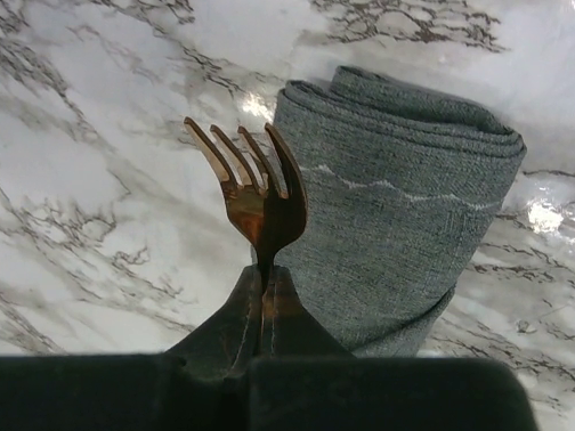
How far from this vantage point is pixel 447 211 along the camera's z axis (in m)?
0.16

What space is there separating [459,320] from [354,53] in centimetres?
12.8

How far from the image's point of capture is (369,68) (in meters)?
0.17

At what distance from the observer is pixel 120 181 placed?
0.25 m

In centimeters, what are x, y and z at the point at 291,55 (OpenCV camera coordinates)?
(0.2, -6.5, 18.2)

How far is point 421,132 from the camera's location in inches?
5.79

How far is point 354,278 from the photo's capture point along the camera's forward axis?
19.0 cm

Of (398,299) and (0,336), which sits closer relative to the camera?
(398,299)

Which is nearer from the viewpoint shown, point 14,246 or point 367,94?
point 367,94

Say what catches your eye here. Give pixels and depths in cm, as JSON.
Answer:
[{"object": "copper fork", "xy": [259, 187], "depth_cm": 12.7}]

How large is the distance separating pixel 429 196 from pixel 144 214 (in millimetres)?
162

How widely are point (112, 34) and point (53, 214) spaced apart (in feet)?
0.43

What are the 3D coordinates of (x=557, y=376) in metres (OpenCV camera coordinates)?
(0.122, 0.073, 0.200)

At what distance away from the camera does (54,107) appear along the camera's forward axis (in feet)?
0.80

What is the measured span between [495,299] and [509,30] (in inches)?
4.33

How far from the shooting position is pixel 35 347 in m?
0.37

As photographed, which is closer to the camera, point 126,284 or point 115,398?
point 115,398

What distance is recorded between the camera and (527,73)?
6.06 inches
